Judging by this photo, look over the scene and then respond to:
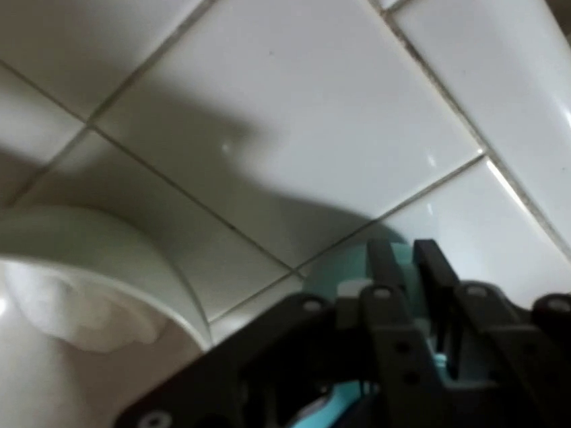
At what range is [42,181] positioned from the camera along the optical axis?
7.95 inches

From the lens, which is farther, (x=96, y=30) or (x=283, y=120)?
(x=283, y=120)

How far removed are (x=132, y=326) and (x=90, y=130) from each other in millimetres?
96

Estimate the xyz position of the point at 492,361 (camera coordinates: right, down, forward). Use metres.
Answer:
(0.042, 0.030, 0.097)

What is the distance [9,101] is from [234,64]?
8.1 centimetres

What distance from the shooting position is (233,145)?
0.19 m

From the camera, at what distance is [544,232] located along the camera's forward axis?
21.5 cm

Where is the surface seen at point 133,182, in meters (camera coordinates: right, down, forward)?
(-0.061, -0.013, 0.202)

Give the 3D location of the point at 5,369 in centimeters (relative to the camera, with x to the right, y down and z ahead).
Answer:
(-12.3, 6.9, 22.5)

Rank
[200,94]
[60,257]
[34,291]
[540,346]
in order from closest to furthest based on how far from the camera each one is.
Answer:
[540,346]
[60,257]
[200,94]
[34,291]

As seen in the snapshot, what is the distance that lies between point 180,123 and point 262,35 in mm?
46

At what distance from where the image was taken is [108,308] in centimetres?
23.2

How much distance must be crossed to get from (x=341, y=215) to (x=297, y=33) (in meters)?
0.08

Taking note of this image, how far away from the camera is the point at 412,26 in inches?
6.16

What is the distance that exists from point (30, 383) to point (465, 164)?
0.698 ft

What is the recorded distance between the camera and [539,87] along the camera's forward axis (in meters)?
0.17

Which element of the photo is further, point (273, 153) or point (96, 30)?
point (273, 153)

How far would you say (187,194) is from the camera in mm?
206

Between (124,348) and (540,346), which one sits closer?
(540,346)

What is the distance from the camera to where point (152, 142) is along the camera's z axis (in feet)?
0.62

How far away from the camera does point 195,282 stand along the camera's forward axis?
0.24 metres

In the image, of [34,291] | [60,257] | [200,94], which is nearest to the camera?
[60,257]

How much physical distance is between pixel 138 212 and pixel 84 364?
84 millimetres
